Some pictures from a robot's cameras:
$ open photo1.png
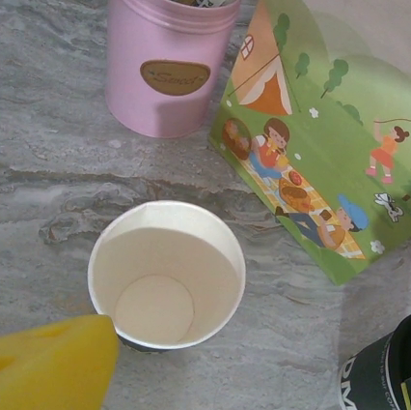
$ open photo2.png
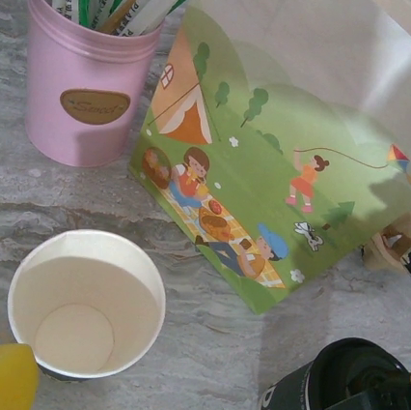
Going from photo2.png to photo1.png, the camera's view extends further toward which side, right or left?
left
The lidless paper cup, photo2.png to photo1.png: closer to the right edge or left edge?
right edge
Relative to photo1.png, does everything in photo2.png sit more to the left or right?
left
